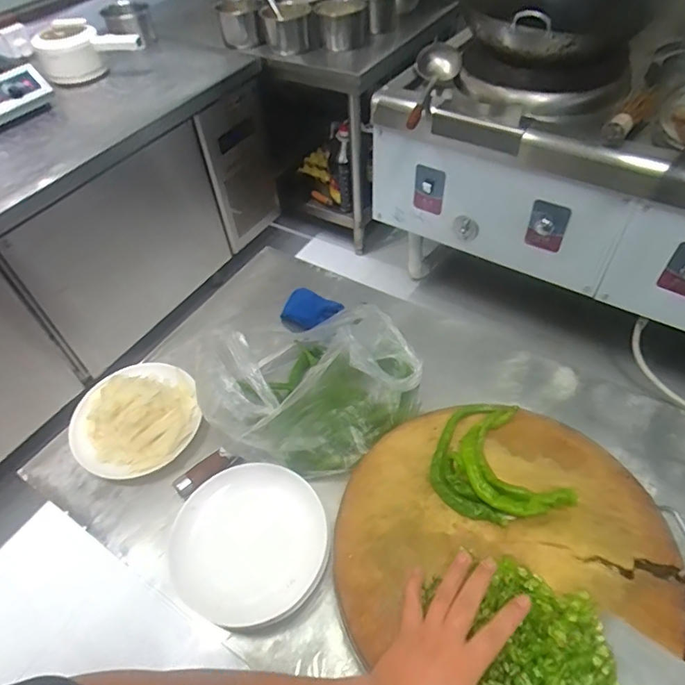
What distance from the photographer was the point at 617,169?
48.37 inches

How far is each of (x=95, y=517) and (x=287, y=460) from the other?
281 millimetres

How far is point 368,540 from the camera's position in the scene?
1.886 feet

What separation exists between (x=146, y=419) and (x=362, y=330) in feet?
1.124

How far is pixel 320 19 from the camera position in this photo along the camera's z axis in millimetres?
1707

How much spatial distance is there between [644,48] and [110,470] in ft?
5.881

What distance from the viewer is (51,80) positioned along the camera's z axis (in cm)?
165.7

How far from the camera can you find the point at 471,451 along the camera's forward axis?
0.608 meters

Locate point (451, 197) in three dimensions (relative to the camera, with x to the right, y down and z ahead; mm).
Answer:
(332, -439, 1524)

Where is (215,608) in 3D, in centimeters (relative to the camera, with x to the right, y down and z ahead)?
(-14.7, 30.9, 58.3)

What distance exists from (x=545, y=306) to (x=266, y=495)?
151.3cm

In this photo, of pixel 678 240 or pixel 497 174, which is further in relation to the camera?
pixel 497 174

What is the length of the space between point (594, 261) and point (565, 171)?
0.266m

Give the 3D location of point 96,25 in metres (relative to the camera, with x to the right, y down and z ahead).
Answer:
(-0.892, -1.149, 1.821)

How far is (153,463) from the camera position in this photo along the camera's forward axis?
2.408 feet

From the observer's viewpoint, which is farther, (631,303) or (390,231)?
(390,231)

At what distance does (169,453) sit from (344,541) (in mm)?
314

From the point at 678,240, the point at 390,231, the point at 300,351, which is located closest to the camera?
the point at 300,351

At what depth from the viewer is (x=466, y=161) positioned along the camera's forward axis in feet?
4.696

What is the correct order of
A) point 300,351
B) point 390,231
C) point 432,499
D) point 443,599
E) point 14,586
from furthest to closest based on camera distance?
point 390,231, point 14,586, point 300,351, point 432,499, point 443,599

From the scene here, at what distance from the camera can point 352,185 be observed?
205.0 cm

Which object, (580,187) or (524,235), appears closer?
(580,187)

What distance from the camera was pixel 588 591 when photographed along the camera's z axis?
1.729 feet
